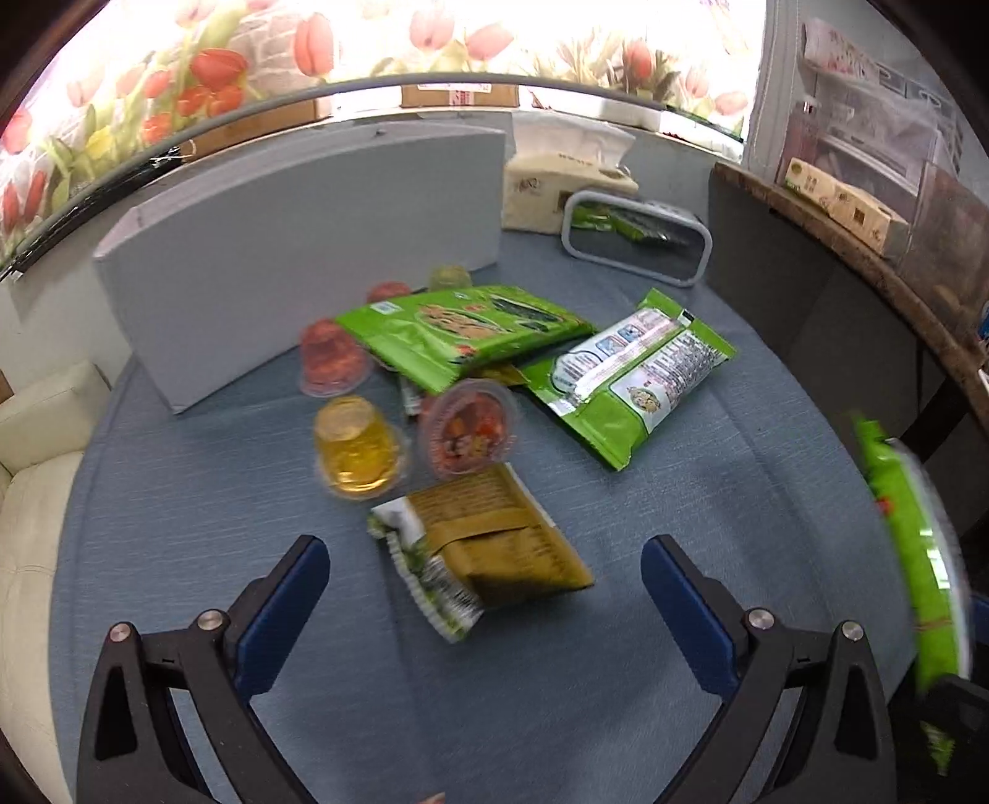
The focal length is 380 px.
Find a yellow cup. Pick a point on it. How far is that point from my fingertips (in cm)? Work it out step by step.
Where the fingertips would meet: pixel (488, 527), depth ≈ 13.1 cm
Yellow cup: pixel (358, 450), depth ≈ 15.3 cm
Forward = object depth − fingertip depth = 15.3 − 13.1 = 2.2 cm
Right of the fingertips ≈ -5.4 cm
Down from the fingertips ≈ -2.5 cm
Distance = √(forward² + right² + down²) = √(2.2² + (-5.4)² + (-2.5)²) = 6.3 cm
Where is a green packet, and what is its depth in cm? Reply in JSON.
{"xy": [626, 378], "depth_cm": 19.6}
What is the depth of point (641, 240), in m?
0.293
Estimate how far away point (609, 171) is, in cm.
31.6
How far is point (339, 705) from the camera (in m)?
0.104
